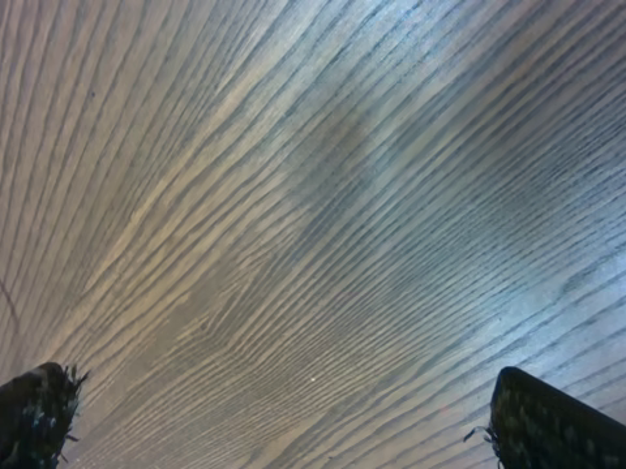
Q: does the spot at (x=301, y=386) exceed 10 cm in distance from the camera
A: Yep
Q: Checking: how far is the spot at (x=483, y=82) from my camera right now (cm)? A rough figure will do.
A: It's roughly 16 cm from the lens.
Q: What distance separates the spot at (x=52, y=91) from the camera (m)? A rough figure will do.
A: It's roughly 0.22 m from the lens.
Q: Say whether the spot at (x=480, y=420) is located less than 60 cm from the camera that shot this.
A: Yep
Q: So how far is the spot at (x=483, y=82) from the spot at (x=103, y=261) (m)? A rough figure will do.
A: I'd say 0.23 m.
